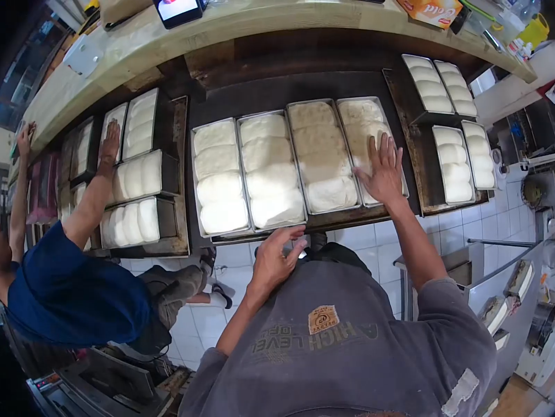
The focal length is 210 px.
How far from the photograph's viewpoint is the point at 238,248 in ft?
5.12

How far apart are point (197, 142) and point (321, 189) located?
38.3 cm

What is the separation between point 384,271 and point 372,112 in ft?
4.28

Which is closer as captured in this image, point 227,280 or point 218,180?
point 218,180

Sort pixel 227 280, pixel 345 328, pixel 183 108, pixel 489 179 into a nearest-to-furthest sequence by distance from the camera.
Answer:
pixel 345 328
pixel 489 179
pixel 183 108
pixel 227 280

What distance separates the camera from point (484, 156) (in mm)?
474

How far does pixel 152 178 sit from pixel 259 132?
0.36 metres

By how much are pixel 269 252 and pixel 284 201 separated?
16.8cm

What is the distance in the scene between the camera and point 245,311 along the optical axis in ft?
1.34

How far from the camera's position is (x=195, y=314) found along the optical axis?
5.045 feet

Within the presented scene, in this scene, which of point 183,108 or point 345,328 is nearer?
point 345,328

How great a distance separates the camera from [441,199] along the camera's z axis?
24.45 inches

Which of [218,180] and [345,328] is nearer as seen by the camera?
[345,328]

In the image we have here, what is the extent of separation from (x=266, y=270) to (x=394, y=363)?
0.959 feet

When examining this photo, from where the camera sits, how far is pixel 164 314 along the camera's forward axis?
2.179 feet

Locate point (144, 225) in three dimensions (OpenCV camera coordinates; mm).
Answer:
(-413, 51, 565)

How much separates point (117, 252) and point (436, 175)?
1235 millimetres

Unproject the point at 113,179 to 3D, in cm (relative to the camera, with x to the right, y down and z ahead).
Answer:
(-58.4, -10.0, 58.5)

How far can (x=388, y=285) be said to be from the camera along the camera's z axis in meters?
1.45

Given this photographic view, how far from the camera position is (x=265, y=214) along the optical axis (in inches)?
21.59

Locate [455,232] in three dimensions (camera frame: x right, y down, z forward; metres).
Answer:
(1.543, 0.220, 1.374)

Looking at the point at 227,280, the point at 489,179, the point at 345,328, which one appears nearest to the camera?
the point at 345,328

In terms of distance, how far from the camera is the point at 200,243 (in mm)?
1436
